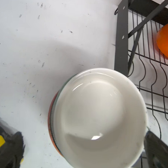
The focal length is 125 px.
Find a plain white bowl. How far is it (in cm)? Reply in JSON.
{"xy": [98, 120], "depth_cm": 16.6}
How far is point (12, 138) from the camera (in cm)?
8.4
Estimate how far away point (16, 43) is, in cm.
26.4
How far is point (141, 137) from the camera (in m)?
0.143
